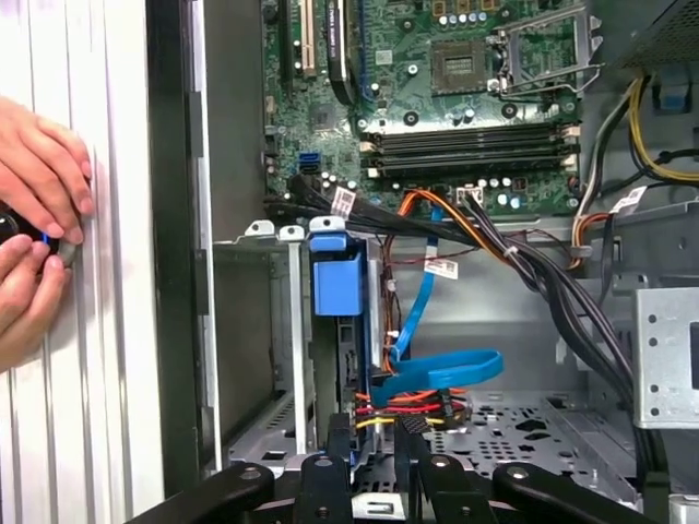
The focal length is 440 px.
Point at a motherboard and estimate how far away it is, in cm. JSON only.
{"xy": [450, 97], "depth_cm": 34.0}
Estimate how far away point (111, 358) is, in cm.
40.6
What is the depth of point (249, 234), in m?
0.216
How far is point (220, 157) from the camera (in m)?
0.262
